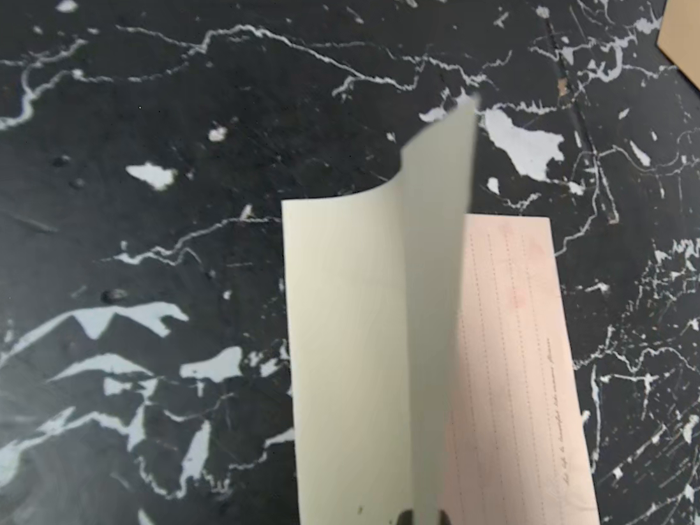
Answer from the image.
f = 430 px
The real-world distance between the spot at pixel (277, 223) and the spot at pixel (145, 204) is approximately 1.3 inches.
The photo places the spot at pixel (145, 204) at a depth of 4.8 inches.
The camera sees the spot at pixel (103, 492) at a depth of 4.1 inches.
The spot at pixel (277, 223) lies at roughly 5.1 inches from the camera.
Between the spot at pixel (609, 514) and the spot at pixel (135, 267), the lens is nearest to the spot at pixel (135, 267).
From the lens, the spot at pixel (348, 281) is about 5.2 inches away.
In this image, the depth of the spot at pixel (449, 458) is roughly 5.1 inches.
